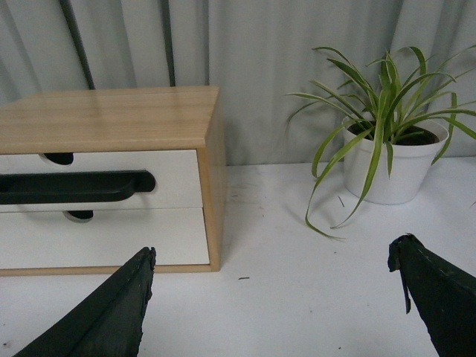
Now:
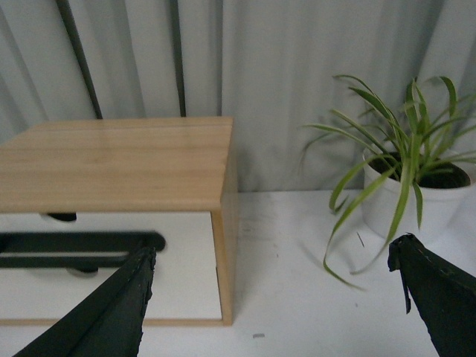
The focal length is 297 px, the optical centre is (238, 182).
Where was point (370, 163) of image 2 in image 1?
[348, 128]
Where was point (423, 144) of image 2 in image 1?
[396, 108]
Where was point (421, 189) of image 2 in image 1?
[393, 146]
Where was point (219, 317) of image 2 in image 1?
[207, 261]
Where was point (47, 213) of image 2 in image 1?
[46, 154]
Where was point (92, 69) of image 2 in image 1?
[85, 41]
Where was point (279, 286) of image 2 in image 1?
[264, 240]
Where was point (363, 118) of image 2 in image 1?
[342, 89]
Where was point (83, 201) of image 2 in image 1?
[79, 141]
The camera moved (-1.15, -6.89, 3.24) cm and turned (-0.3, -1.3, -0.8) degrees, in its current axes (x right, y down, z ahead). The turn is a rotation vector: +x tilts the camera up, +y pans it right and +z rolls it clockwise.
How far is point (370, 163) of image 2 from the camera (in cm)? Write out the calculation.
In image 1: (348, 128)
Lens distortion: small
Corrected for the turn = (348, 128) rotated by (0.3, 1.3, 0.8) degrees = (357, 128)
Disparity in y = 128 - 163 = -35 px
Pixels from centre = 128 - 182 = -54 px
Depth = (focal length × move down - pixels from centre × move ahead) / disparity = (297 × (-6.89) - (-54) × 3.24) / (-35) = (-2046.33 - (-174.96)) / (-35) = -1871.37 / (-35) = 53.5 cm
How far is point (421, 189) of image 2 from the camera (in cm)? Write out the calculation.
In image 1: (393, 146)
Lens distortion: small
Corrected for the turn = (393, 146) rotated by (0.3, 1.3, 0.8) degrees = (402, 146)
Disparity in y = 146 - 189 = -43 px
Pixels from centre = 146 - 182 = -36 px
Depth = (focal length × move down - pixels from centre × move ahead) / disparity = (297 × (-6.89) - (-36) × 3.24) / (-43) = (-2046.33 - (-116.64)) / (-43) = -1929.69 / (-43) = 44.9 cm
